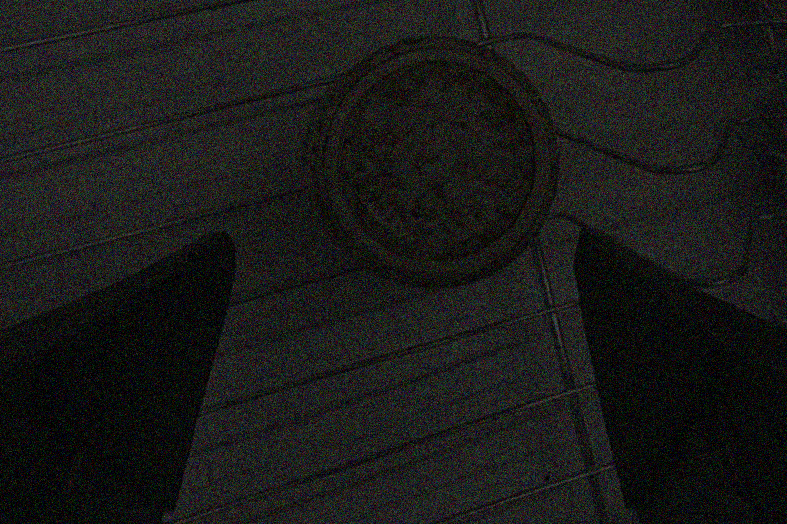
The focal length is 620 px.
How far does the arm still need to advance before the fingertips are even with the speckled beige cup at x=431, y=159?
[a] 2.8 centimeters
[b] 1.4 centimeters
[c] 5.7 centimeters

a

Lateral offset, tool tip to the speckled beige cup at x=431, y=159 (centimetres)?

Right by 0.8 centimeters

